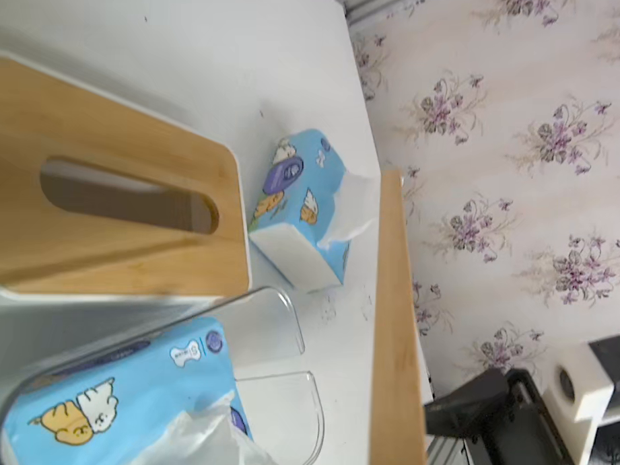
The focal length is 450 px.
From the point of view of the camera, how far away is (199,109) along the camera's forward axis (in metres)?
0.46

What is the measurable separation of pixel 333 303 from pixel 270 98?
0.783 ft

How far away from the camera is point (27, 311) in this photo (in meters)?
0.30

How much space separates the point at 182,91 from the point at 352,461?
41.1 centimetres

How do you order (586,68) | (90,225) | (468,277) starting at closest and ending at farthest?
(90,225) → (586,68) → (468,277)

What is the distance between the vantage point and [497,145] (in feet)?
2.57

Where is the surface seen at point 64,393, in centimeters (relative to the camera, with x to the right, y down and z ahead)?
(-11.5, 7.4, 24.0)

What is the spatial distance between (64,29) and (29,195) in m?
0.16

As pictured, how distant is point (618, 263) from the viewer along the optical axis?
0.70 m

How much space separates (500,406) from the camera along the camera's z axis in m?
0.30

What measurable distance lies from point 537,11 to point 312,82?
0.41m

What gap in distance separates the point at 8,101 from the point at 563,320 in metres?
0.80

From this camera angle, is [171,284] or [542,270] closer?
[171,284]

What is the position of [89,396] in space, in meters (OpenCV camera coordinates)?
(-0.107, 0.078, 0.246)

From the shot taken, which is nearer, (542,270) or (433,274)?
(542,270)

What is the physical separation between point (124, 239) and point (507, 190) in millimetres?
676

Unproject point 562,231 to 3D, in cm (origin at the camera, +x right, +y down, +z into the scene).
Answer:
(45.0, -0.2, 74.0)

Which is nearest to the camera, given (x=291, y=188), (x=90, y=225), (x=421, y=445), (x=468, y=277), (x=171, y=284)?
(x=421, y=445)

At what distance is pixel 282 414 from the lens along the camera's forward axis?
0.45 meters

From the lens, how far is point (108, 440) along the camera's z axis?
24.5 cm

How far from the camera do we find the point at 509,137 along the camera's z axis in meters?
0.77

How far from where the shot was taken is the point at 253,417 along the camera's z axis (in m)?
0.42

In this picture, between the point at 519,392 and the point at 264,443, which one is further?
the point at 264,443
